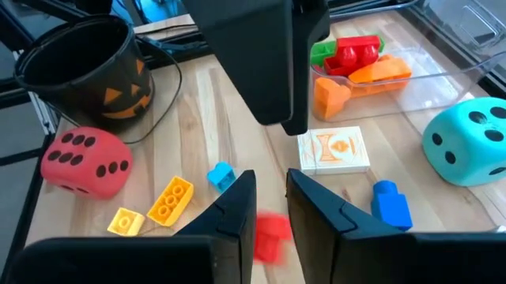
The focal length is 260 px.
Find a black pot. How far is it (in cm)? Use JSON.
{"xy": [87, 58], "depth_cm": 46.1}
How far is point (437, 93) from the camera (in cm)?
36.8
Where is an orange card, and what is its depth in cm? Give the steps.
Location: (334, 151)
Opposite edges: (298, 153), (365, 148)
Span in the image = √((365 − 298)² + (153 − 148)²) = 67 px
Actual span ≈ 9.2 cm
Depth = focal length × actual span ÷ span in the image = 260 × 9.2 ÷ 67 = 35.7 cm
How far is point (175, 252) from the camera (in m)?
0.034
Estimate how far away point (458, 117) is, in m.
0.293
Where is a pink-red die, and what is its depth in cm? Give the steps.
Location: (85, 162)
Opposite edges: (76, 193), (99, 129)
Span in the image = √((99 − 76)² + (193 − 129)²) = 68 px
Actual span ≈ 9.3 cm
Depth = focal length × actual span ÷ span in the image = 260 × 9.3 ÷ 68 = 35.6 cm
